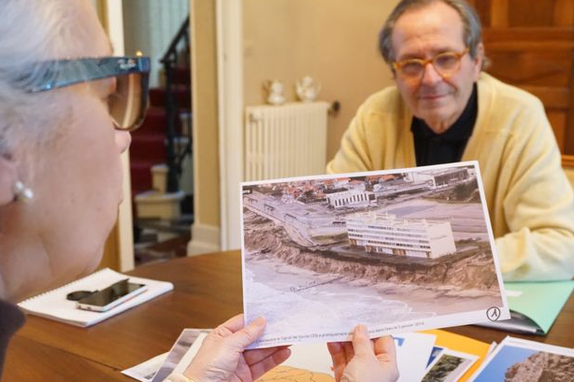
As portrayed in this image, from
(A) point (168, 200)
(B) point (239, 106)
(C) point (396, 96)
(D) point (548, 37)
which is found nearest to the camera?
(C) point (396, 96)

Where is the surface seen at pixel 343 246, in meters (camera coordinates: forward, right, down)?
(0.86, 0.08, 0.08)

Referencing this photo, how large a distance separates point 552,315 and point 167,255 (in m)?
2.95

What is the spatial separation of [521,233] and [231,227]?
228 cm

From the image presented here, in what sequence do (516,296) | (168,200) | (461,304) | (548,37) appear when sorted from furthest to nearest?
(168,200) → (548,37) → (516,296) → (461,304)

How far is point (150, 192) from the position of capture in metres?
4.79

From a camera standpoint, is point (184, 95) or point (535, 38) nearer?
point (535, 38)

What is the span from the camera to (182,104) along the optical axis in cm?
547

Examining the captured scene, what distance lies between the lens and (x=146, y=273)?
1.35m

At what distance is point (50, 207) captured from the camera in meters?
0.62

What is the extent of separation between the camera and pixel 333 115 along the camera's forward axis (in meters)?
3.78

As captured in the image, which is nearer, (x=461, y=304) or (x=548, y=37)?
(x=461, y=304)

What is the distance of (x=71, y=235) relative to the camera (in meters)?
0.66

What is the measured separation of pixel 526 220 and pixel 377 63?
2210mm

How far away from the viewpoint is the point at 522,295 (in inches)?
45.7

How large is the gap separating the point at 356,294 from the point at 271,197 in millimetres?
187

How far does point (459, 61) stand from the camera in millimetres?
1560

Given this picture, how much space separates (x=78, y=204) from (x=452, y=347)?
628mm

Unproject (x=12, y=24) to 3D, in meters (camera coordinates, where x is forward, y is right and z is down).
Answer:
(0.54, -0.24, -0.15)

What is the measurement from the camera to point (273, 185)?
884 mm

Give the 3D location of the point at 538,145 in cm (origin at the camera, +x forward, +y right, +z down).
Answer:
(152, 65, -12)

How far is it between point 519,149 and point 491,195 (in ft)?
0.46

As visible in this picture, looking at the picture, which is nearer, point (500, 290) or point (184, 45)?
point (500, 290)
